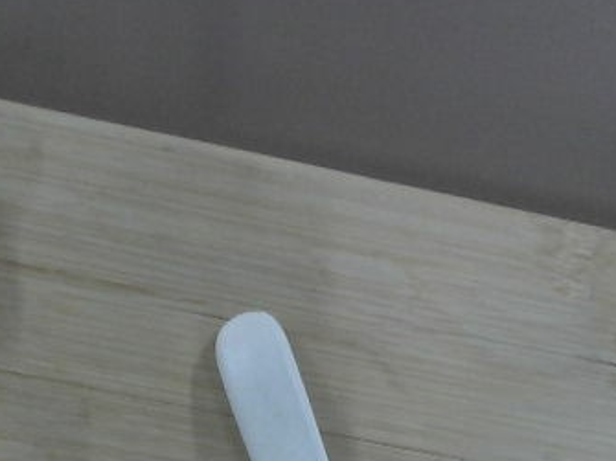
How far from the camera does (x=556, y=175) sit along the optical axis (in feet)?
0.754

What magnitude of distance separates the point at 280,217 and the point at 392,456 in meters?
0.065

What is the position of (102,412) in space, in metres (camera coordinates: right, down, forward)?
(-0.049, 0.044, 0.205)

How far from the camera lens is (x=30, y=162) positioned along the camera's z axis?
0.207 meters

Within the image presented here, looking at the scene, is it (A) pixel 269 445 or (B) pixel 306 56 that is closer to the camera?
(A) pixel 269 445

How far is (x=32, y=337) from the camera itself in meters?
0.205

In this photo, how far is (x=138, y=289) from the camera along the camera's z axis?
207mm

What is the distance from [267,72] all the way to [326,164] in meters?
0.029

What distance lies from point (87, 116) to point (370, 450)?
11.1 centimetres

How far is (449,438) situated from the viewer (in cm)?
21.0

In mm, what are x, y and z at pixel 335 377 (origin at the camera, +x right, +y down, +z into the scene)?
(7, 36, 209)

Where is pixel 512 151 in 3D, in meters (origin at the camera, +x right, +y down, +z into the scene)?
(0.055, -0.021, 0.229)

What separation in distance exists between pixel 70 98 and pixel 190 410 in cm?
8.5

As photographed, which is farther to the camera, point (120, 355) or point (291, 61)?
point (291, 61)

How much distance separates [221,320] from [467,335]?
6.1 cm

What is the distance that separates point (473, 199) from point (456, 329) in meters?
0.038

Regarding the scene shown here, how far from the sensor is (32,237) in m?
0.206

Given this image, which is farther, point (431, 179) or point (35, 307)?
point (431, 179)

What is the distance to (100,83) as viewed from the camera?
22.3 centimetres

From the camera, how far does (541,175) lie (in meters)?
0.230

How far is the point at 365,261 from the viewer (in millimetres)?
212
